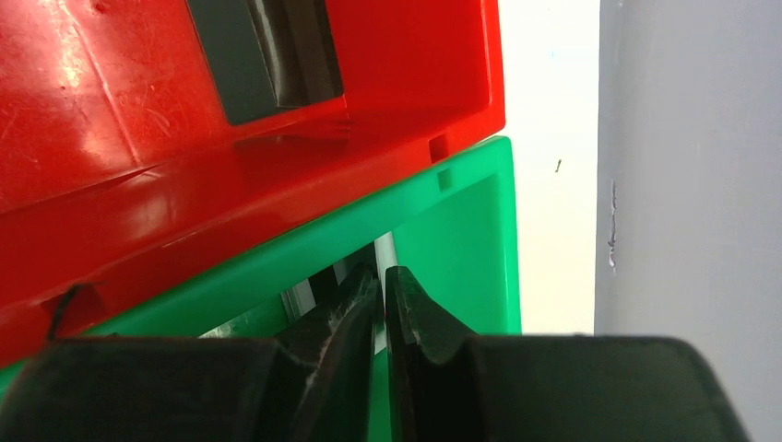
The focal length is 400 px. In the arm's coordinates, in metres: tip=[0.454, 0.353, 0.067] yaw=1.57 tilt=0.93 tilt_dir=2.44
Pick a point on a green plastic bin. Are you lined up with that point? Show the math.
Green plastic bin: at (446, 211)
Going straight down, the gripper lands at: (318, 242)
Offset right in the picture: about 0.026 m
Offset up in the picture: about 0.020 m
Picture right, in the arm's axes = (cos(yaw), sin(yaw)) = (cos(1.57), sin(1.57)) = (0.001, 1.000)
Picture up, in the arm's axes = (-sin(yaw), cos(yaw)) = (-1.000, 0.001)
Move = offset right * picture right + offset up * picture up = 0.026 * (0.001, 1.000) + 0.020 * (-1.000, 0.001) = (-0.020, 0.026) m
Target = tip + move = (0.454, 0.353) + (-0.020, 0.026) = (0.434, 0.379) m
Distance to move = sqrt((-0.020)^2 + 0.026^2) = 0.033 m
Lined up (within 0.02 m)? 0.033 >= 0.02, so no
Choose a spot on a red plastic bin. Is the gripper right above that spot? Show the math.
Red plastic bin: at (148, 189)
Going straight down, the gripper lands at: (318, 242)
Offset right in the picture: about -0.069 m
Offset up in the picture: about 0.033 m
Picture right, in the arm's axes = (cos(yaw), sin(yaw)) = (cos(1.57), sin(1.57)) = (0.001, 1.000)
Picture up, in the arm's axes = (-sin(yaw), cos(yaw)) = (-1.000, 0.001)
Move = offset right * picture right + offset up * picture up = -0.069 * (0.001, 1.000) + 0.033 * (-1.000, 0.001) = (-0.033, -0.069) m
Target = tip + move = (0.454, 0.353) + (-0.033, -0.069) = (0.421, 0.284) m
Distance to move = sqrt((-0.033)^2 + (-0.069)^2) = 0.076 m
Lined up (within 0.02 m)? 0.076 >= 0.02, so no
